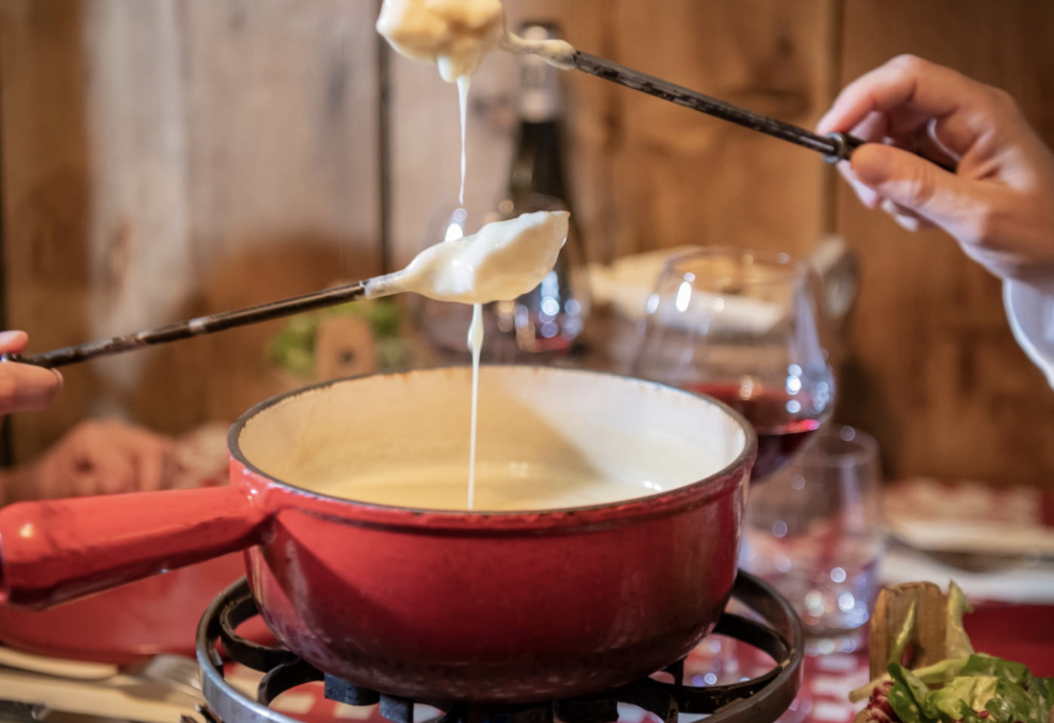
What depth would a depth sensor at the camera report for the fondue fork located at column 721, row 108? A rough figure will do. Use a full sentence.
The scene depth at the fondue fork located at column 721, row 108 is 728 millimeters.
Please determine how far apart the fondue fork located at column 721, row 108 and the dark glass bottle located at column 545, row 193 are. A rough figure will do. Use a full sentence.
A string stretched from the fondue fork located at column 721, row 108 to the dark glass bottle located at column 545, row 193 would measure 529 millimeters.
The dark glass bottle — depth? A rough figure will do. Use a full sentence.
The distance from the camera to the dark glass bottle is 1252 millimeters.
